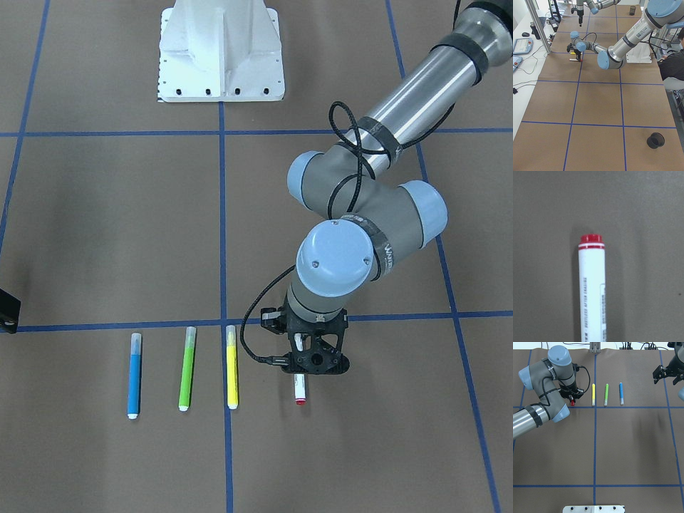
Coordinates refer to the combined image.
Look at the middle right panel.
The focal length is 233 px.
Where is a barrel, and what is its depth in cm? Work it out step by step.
Position in the image: (592, 319)
Edges: (580, 322), (606, 321)
Size in pixels = √((606 − 580)² + (322 − 321)²) = 26 px
Actual size ≈ 1.5 cm
Distance from the camera = focal length × actual size ÷ size in pixels = 233 × 1.5 ÷ 26 = 13.4 cm
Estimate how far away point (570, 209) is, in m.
0.151
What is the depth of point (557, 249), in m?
0.152
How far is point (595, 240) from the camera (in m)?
0.134
